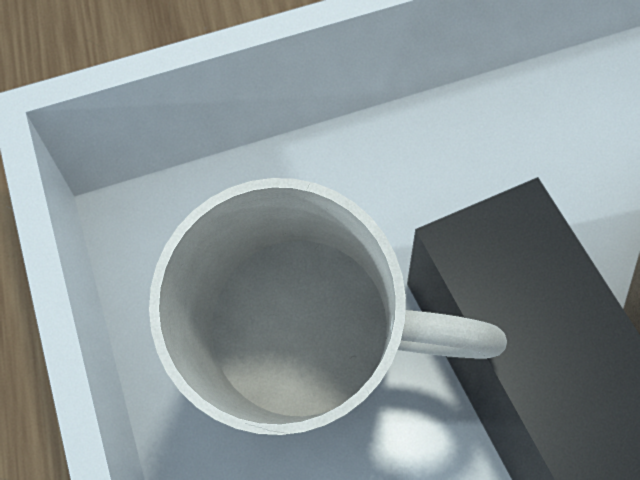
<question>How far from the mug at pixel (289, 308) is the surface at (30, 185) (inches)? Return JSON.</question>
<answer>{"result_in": 4.4}</answer>
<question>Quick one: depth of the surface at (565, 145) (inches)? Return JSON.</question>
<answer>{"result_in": 17.1}</answer>
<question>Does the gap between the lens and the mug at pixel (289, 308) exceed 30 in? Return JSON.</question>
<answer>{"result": false}</answer>
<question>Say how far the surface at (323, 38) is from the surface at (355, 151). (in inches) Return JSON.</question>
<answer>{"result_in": 2.7}</answer>
